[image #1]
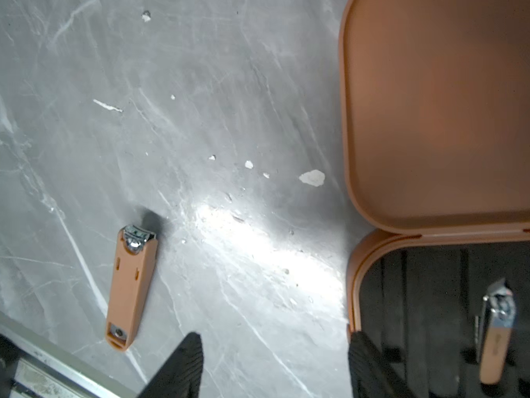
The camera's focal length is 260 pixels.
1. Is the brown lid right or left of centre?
right
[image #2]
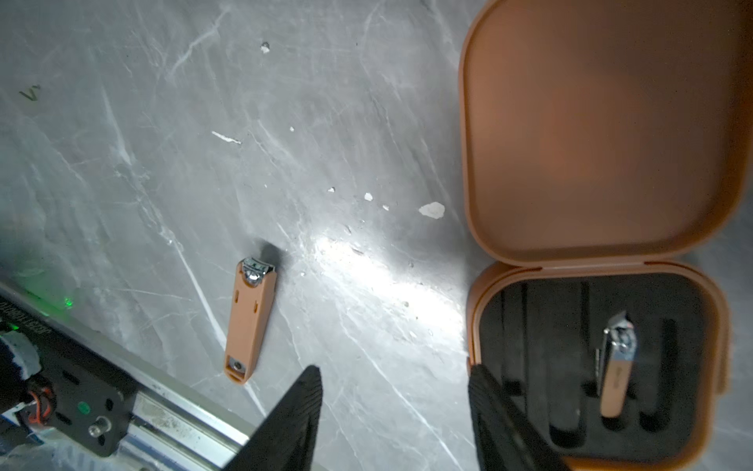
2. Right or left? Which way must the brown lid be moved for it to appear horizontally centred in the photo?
left
